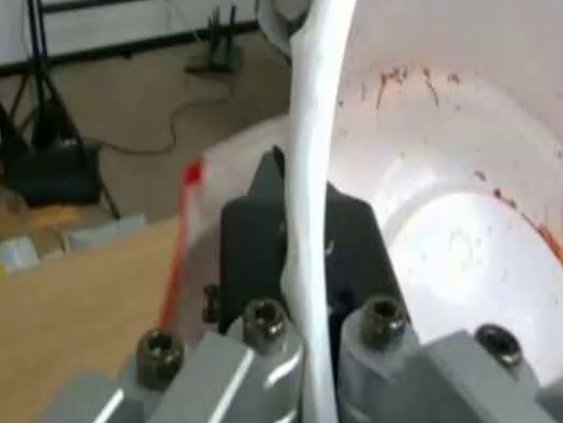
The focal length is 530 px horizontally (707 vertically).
- Find the depth of point (68, 223). (in cm) Leave out the unit.
= 176.7
- How far is it from the bowl at pixel (543, 69) over to point (547, 267)? (in cm) Leave out the unit.
= 6.1
- nearer the camera? point (236, 12) or the bowl at pixel (543, 69)
= bowl at pixel (543, 69)
- What is the direct line distance between point (384, 72) and point (546, 229)? (in cm) Leave out the unit.
= 8.3
- Compute the depth of point (547, 267) in camera coordinates. (in cm) Leave out the unit.
= 21.9
- What's the distance to point (234, 72) from the camera position? (in cm) Leave out the unit.
= 280.3
- In the actual world, point (236, 12) is how far from point (68, 223)? (in cm) Leave out the unit.
= 162.4
